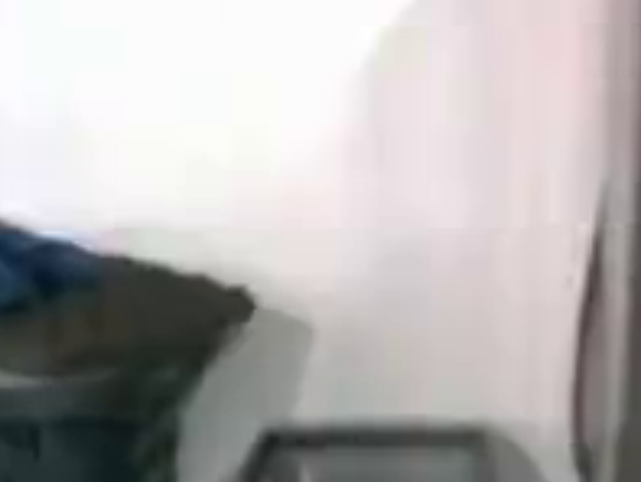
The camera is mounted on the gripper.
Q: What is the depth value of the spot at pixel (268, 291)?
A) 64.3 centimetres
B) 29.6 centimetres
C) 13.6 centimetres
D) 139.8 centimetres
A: D)
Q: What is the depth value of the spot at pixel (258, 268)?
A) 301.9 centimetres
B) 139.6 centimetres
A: B)
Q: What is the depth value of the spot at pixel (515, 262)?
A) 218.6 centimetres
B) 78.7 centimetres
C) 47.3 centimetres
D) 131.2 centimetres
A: D)
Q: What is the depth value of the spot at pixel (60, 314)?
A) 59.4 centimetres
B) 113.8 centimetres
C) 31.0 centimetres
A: B)
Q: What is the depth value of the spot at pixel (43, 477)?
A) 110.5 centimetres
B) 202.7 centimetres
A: A)
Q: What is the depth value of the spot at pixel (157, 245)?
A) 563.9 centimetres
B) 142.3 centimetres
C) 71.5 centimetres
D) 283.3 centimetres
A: B)
